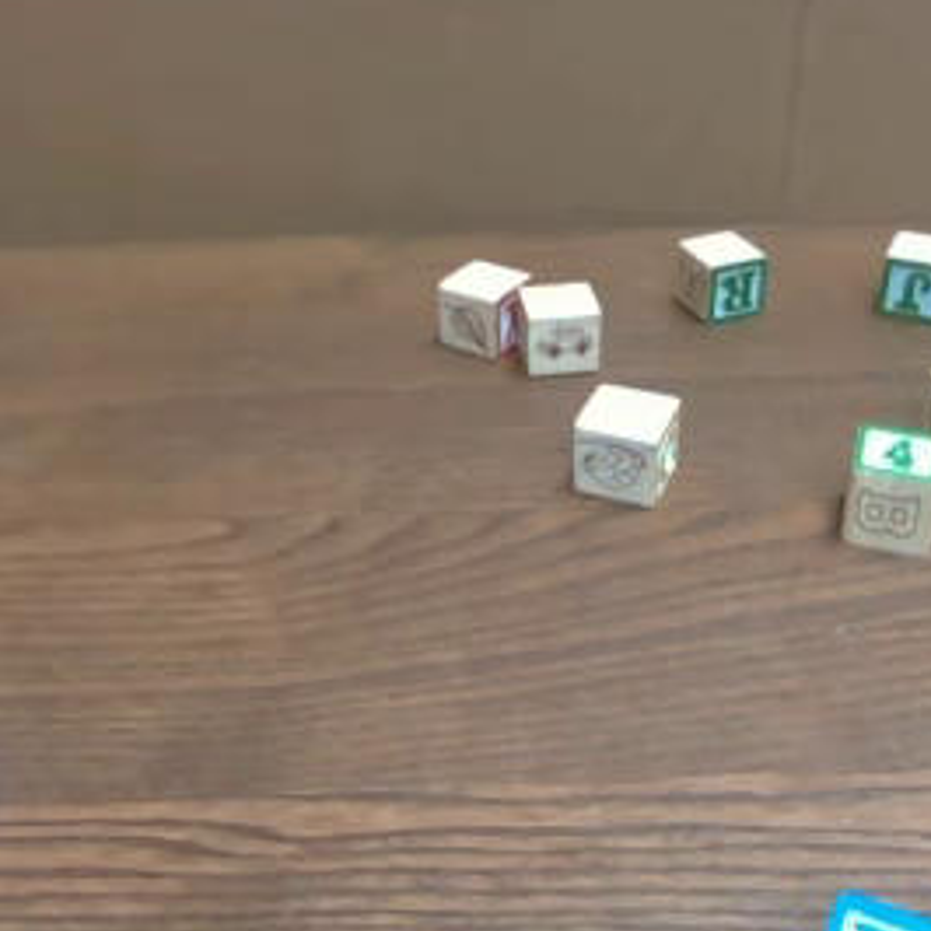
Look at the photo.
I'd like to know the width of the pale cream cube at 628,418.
Just about 3.5 cm.
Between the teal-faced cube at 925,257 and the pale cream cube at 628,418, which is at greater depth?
The teal-faced cube is further.
